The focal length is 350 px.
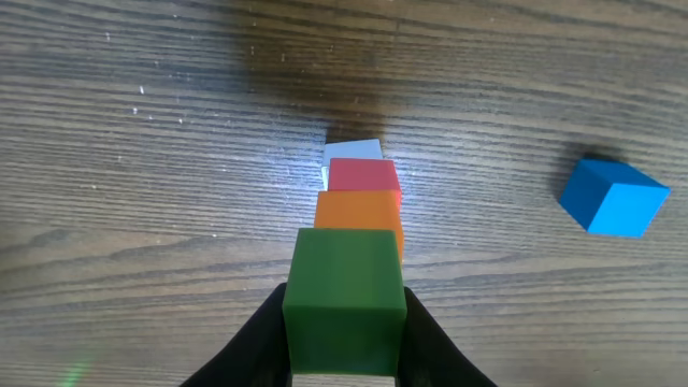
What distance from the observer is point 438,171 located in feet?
0.574

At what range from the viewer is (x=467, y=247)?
19.7 centimetres

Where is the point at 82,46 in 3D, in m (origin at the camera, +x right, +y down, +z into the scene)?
(-0.111, -0.064, 0.149)

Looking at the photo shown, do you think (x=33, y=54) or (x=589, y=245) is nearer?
(x=33, y=54)

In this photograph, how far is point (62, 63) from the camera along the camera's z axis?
15.3 cm

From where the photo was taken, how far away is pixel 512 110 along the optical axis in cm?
16.0

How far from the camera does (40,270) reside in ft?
0.686

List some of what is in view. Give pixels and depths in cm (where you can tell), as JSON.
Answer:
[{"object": "red cube", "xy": [362, 173], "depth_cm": 13.0}, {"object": "orange cube", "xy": [360, 210], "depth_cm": 11.3}, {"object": "white cube", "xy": [354, 152]}, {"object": "green cube", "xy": [344, 290], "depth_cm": 8.0}, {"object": "blue cube", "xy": [613, 196], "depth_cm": 15.1}]

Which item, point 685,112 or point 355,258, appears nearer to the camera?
point 355,258

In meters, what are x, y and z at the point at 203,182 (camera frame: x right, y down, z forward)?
(-0.071, -0.008, 0.180)

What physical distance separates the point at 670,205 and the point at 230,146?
22.8 centimetres

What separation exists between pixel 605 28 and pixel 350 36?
0.104 meters

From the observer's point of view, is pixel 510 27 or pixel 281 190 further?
pixel 281 190

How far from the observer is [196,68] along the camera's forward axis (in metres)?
0.153

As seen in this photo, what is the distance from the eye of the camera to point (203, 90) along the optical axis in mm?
158

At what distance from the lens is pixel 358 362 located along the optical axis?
84 millimetres

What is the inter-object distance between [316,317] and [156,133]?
13.4 centimetres

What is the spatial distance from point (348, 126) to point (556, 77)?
93 millimetres
